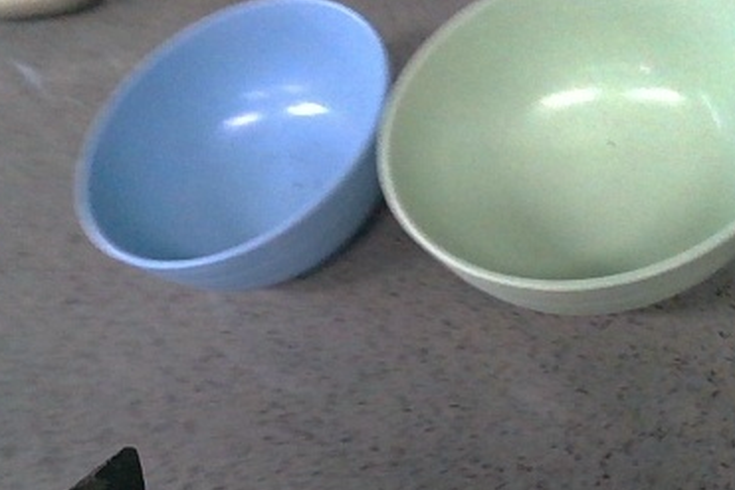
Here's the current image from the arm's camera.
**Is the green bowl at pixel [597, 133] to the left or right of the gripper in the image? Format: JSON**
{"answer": "right"}

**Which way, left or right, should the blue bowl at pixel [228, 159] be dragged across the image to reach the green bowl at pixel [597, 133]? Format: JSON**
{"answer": "right"}

